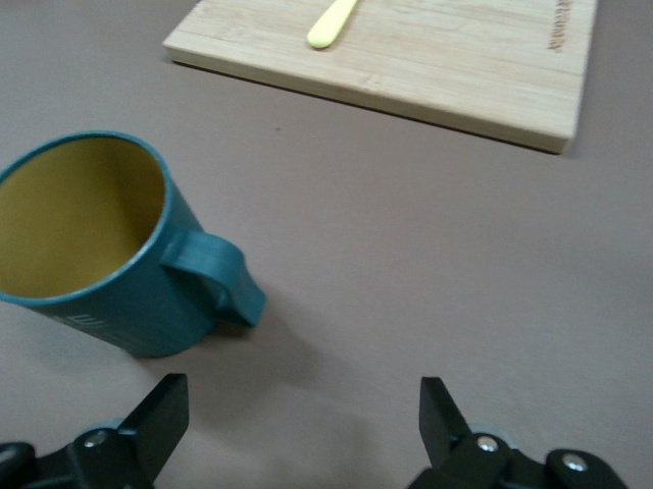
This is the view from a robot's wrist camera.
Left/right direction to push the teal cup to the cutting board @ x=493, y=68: right.
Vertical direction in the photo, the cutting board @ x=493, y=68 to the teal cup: down.
